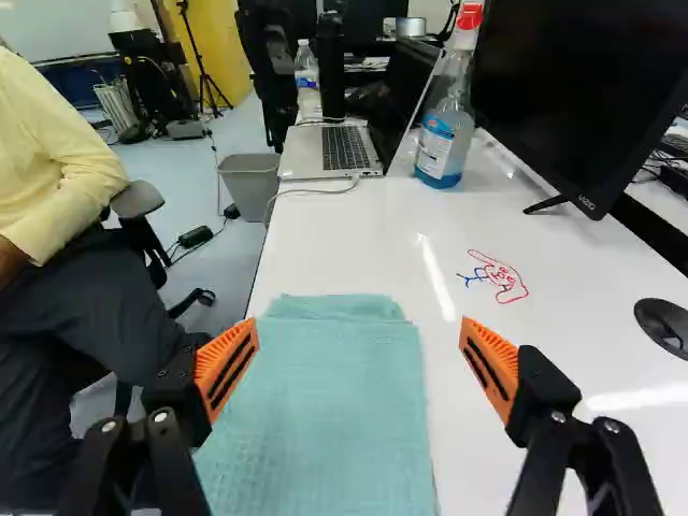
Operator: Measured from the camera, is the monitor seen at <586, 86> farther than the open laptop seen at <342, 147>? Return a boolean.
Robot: False
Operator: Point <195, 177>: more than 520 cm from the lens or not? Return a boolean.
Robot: False
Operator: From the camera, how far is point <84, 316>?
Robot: 44 cm.
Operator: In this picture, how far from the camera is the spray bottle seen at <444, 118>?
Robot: 44 cm.
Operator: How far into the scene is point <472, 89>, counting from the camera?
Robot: 68 cm.
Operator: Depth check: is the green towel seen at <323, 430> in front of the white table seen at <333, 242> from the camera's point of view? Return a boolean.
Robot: True
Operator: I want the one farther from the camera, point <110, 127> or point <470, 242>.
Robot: Point <110, 127>.
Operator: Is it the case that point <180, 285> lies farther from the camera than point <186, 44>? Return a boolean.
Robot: False
